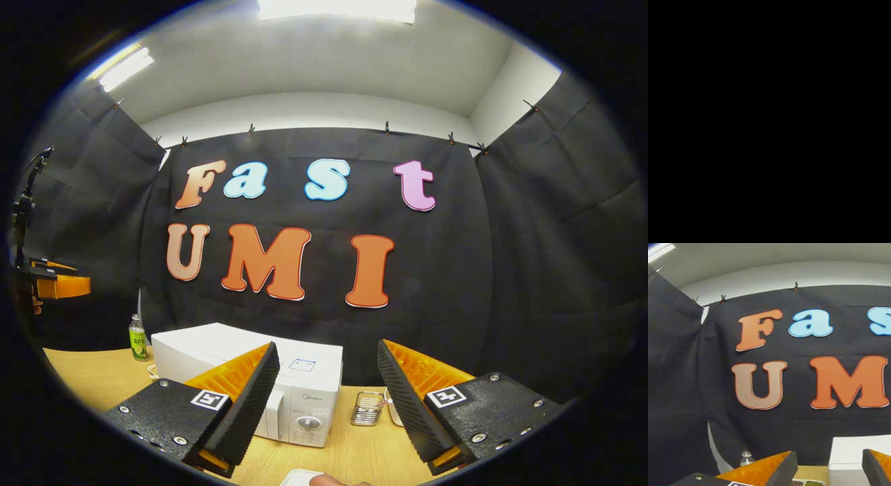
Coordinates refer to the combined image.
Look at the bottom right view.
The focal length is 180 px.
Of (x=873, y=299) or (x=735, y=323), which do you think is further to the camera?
(x=735, y=323)

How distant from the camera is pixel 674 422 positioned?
84.2cm

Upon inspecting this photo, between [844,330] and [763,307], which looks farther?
[763,307]

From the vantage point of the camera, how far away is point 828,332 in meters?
0.916

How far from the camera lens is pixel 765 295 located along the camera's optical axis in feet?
4.136

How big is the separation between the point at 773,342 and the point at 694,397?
0.622 m

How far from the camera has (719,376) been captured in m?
1.151

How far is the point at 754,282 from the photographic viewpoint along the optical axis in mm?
1588

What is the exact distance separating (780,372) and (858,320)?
1.776 ft

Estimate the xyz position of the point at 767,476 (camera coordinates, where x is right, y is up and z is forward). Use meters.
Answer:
(-0.007, -0.077, 0.089)

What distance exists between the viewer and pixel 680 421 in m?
0.877

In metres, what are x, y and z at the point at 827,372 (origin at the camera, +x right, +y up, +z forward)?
(0.279, -0.045, 0.825)

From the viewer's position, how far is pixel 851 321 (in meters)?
0.883

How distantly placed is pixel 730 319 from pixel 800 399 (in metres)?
0.828

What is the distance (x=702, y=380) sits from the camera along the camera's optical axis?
44.58 inches

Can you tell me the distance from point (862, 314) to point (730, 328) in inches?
33.98
